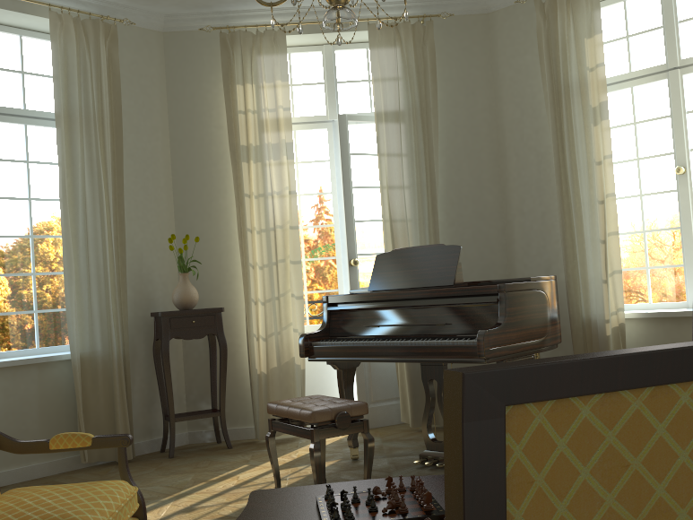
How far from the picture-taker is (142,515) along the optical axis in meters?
2.97

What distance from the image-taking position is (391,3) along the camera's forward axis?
675cm

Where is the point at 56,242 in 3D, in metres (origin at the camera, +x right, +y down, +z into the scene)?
(-2.28, -0.14, 6.33)

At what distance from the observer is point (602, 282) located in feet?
19.3

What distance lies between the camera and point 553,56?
20.5 ft

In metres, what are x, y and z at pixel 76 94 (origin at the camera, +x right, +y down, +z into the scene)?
(-2.02, -1.24, 6.01)

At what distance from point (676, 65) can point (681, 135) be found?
1.77 feet

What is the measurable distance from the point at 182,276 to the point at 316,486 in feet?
12.5

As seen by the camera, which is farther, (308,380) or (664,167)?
(308,380)

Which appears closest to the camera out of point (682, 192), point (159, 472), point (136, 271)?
point (159, 472)

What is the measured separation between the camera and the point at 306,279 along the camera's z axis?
7.07 metres

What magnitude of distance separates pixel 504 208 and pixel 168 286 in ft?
9.55

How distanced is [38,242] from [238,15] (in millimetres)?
2490

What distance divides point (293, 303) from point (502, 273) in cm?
180

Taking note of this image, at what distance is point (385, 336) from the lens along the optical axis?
16.9 ft

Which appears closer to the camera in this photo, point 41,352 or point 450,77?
point 41,352

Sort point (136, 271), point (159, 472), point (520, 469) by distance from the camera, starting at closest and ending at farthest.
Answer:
point (520, 469) → point (159, 472) → point (136, 271)

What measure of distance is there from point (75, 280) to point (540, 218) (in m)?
3.70

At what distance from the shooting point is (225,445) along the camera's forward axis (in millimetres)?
6490

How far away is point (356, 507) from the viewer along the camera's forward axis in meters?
2.44

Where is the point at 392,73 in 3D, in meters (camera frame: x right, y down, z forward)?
(0.38, -1.57, 6.66)

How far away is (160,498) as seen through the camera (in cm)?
488

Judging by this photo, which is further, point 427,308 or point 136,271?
point 136,271
